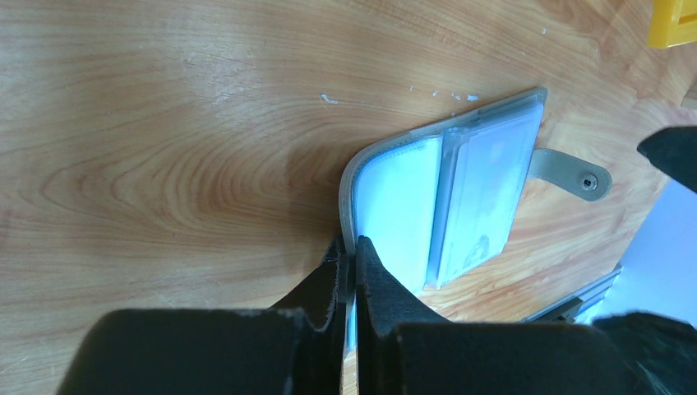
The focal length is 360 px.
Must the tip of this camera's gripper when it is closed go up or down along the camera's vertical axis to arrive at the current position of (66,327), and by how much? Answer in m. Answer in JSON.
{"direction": "down", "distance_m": 0.019}

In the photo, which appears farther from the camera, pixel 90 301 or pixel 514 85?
pixel 514 85

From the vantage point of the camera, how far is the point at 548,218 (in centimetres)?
30.0

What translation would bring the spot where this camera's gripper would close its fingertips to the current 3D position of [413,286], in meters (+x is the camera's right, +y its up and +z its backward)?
(0.033, -0.029, -0.045)

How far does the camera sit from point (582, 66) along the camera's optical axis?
214 millimetres

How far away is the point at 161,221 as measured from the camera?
0.104 meters

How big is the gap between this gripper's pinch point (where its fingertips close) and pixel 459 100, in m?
0.080

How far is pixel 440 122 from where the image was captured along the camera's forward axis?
0.513 feet

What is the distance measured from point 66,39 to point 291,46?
0.053m

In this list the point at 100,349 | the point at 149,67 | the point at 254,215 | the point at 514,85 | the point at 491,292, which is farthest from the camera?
the point at 491,292

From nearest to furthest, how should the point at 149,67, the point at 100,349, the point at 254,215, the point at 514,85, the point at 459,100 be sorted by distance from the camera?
the point at 100,349 < the point at 149,67 < the point at 254,215 < the point at 459,100 < the point at 514,85

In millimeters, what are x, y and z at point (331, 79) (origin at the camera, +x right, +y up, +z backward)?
(-8, 40, -116)

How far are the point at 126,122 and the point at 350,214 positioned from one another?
0.079 meters

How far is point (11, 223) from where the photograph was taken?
0.272ft

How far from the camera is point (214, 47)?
0.092m

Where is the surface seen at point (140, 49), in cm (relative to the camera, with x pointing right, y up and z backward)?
(-5.0, 3.6, -8.3)

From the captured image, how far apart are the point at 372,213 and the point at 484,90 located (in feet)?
0.265

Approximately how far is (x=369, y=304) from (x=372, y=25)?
89 millimetres

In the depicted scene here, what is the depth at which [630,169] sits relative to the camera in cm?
38.3

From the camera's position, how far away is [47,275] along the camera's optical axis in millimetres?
92

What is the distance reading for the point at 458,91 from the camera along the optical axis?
0.513ft

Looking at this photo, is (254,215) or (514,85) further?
(514,85)

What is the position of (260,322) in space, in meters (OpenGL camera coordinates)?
(-0.009, -0.011, -0.032)

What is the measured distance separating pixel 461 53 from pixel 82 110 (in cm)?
13.2

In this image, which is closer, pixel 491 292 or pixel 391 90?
pixel 391 90

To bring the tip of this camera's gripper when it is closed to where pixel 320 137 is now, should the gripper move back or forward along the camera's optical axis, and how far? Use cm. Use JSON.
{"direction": "back", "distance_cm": 2.5}

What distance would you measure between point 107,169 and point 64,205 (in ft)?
0.043
